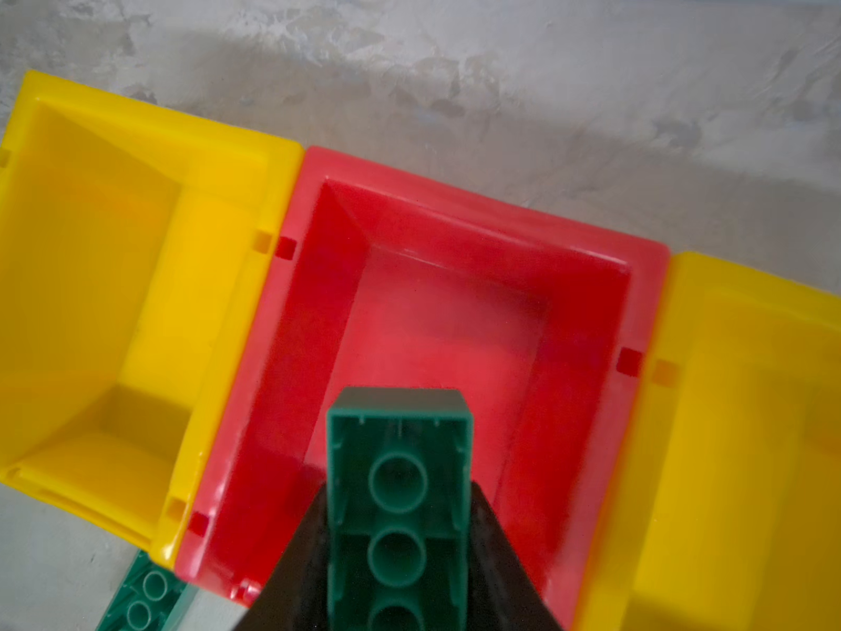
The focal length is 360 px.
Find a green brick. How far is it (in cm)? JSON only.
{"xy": [399, 432], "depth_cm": 7.6}
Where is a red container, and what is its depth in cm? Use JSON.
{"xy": [427, 285], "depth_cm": 18.4}
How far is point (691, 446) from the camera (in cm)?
16.7
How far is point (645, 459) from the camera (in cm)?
10.1
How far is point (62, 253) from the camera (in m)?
0.157
